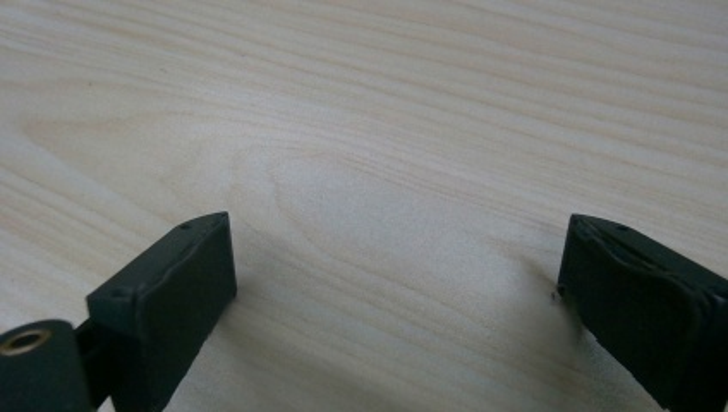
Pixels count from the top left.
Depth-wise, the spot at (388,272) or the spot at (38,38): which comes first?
the spot at (388,272)
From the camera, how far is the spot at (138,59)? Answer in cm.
approximately 14.4 centimeters
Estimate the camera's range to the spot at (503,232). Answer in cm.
approximately 11.1 centimeters
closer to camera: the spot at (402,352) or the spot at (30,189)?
the spot at (402,352)
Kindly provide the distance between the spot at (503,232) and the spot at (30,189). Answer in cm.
approximately 14.8 centimeters
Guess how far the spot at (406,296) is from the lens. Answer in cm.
approximately 10.2 centimeters
